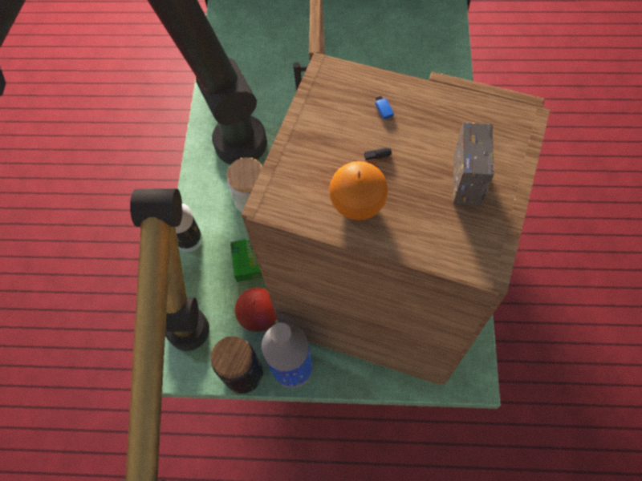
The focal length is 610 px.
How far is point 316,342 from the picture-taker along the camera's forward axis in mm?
1048

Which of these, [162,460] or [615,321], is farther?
[615,321]

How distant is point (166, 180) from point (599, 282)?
1402mm

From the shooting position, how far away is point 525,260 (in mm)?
1855

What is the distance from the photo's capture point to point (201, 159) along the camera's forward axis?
1.232 meters

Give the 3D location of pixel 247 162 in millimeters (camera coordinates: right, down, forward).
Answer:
(-134, -142, 1106)

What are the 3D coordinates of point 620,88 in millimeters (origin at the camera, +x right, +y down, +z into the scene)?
(1043, -529, 2115)

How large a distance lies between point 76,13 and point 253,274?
1.799 metres

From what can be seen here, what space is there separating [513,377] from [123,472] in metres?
1.103

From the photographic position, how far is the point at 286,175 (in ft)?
2.271

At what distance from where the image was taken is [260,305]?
102.0cm

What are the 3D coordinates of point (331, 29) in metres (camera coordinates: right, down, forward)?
(0.024, -0.475, 1.366)

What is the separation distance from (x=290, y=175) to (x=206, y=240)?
0.501 m

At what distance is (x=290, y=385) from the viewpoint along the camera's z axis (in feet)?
3.301

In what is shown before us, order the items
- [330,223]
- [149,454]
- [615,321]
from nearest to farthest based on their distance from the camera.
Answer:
[330,223]
[149,454]
[615,321]

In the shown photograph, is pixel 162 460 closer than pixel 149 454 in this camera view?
No

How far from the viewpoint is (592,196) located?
193.9cm

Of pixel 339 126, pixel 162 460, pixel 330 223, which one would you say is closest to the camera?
pixel 330 223

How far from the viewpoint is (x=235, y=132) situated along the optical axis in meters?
1.153

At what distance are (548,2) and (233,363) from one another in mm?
2014

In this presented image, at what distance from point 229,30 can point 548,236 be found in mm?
1143

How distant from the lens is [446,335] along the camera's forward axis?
0.787 metres

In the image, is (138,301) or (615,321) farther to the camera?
(615,321)
